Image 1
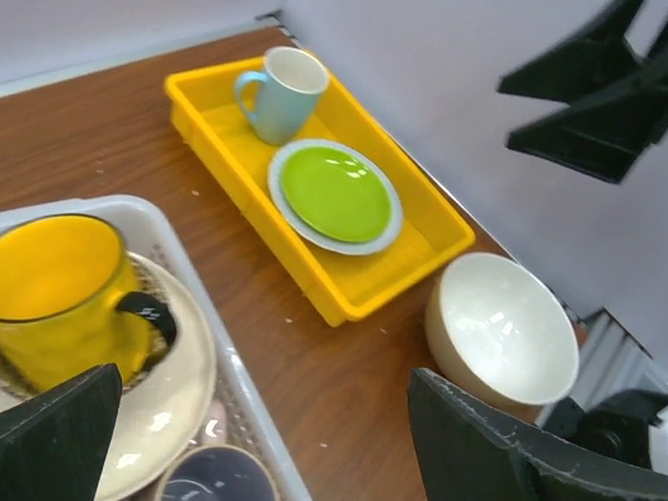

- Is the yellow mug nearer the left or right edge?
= left
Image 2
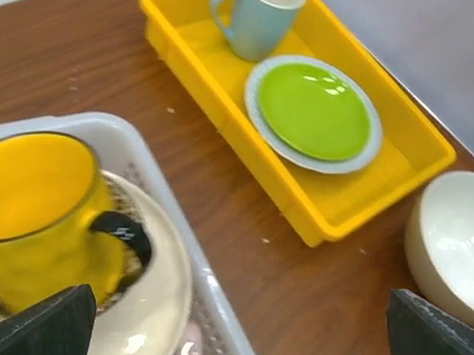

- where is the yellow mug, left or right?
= left
